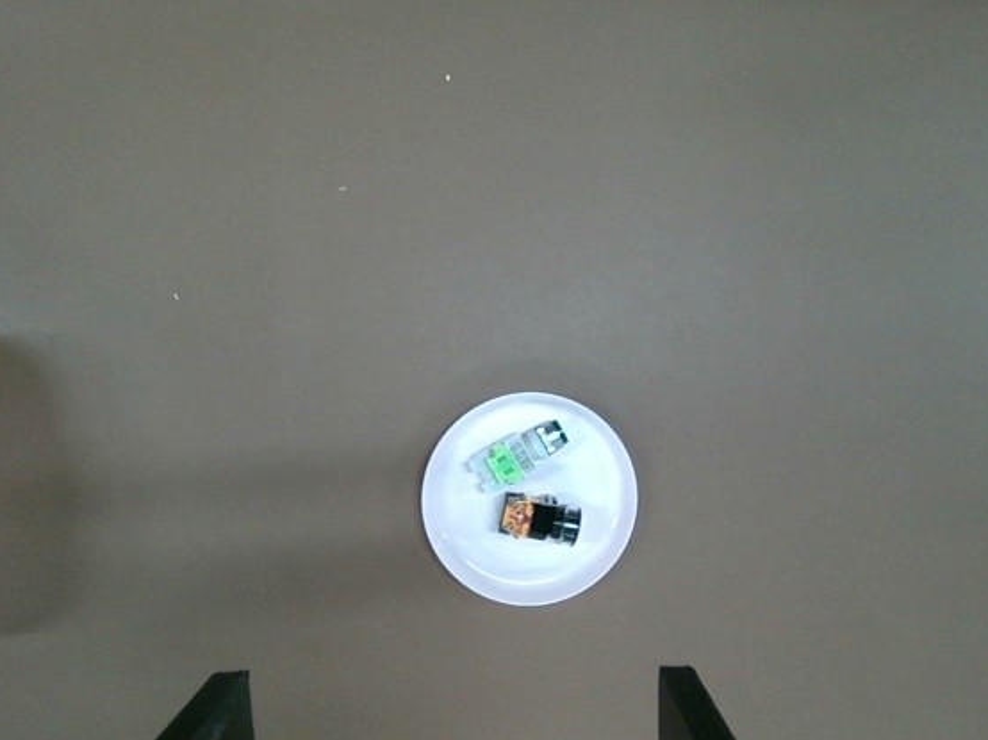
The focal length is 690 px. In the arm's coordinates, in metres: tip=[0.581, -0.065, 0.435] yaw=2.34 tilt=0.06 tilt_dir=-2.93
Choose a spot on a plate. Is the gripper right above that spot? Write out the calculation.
Plate: at (589, 473)
Where the gripper would land: (466, 468)
Error right in the picture ≈ 0.108 m
Error up in the picture ≈ -0.005 m
Picture right, in the arm's axes = (cos(yaw), sin(yaw)) = (cos(2.34), sin(2.34)) = (-0.696, 0.718)
Picture up, in the arm's axes = (-sin(yaw), cos(yaw)) = (-0.718, -0.696)
Move = error right × picture right + error up × picture up = 0.108 × (-0.696, 0.718) + (-0.005) × (-0.718, -0.696) = (-0.072, 0.081) m
Goal = tip + move = (0.581, -0.065) + (-0.072, 0.081) = (0.509, 0.016) m
Distance to move = √((-0.072)² + 0.081²) = 0.108 m
Lined up (within 0.02 m)? 0.108 ≥ 0.02, so no
